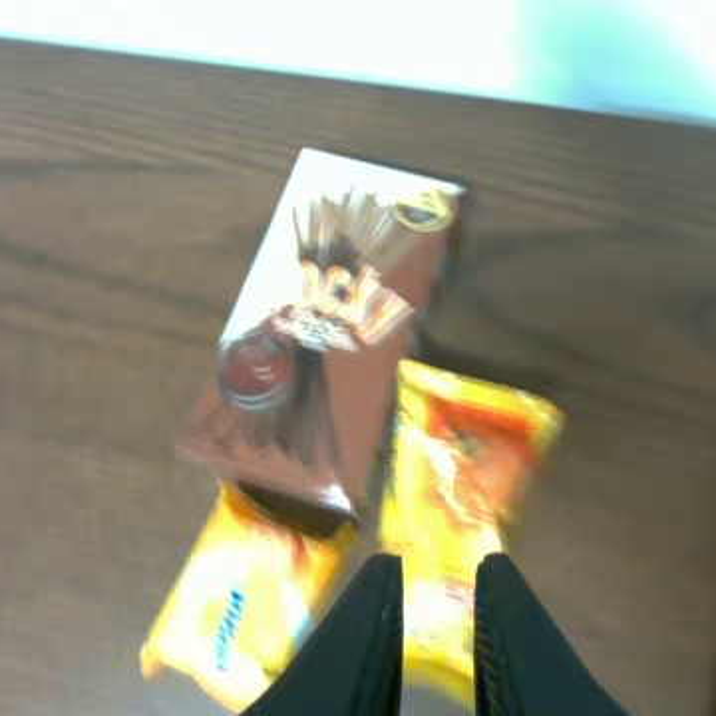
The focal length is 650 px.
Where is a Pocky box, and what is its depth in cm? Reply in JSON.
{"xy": [291, 418], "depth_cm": 25.7}
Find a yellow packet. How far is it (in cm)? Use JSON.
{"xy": [476, 428], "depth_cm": 25.5}
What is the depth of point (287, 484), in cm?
25.1
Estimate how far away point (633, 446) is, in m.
0.280
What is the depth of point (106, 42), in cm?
34.4
